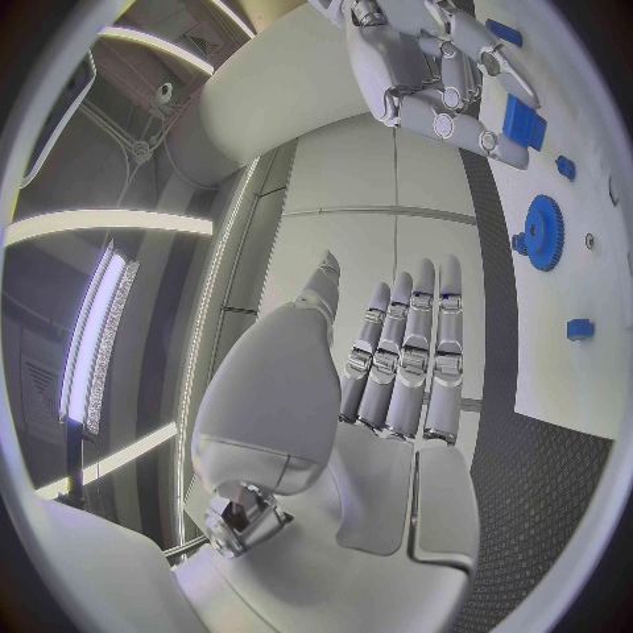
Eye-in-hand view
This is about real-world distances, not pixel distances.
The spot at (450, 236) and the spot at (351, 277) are 625 millimetres apart.
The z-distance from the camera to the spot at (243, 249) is 2042 millimetres.
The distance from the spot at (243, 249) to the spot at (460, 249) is 2174 millimetres.
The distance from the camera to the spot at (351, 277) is 1015 millimetres.
